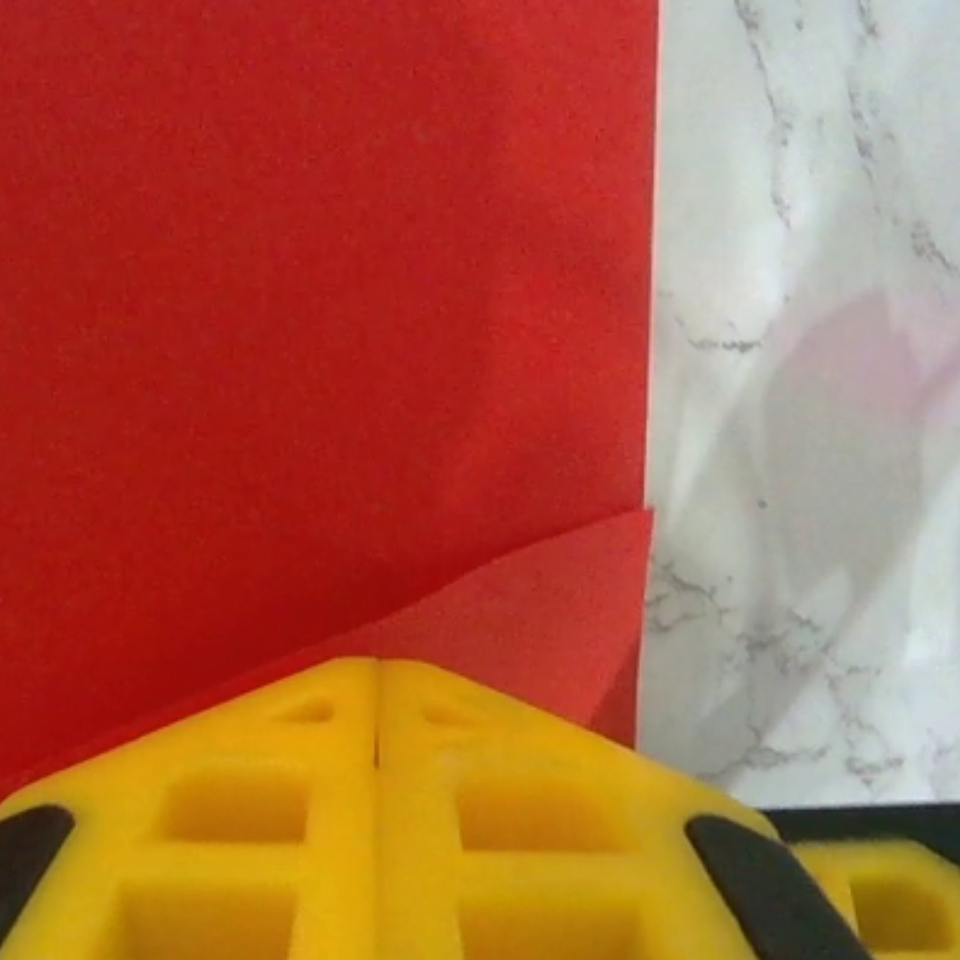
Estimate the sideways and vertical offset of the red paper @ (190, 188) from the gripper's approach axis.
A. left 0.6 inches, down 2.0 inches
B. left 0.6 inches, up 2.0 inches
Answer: B
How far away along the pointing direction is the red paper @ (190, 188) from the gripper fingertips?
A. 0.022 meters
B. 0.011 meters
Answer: B
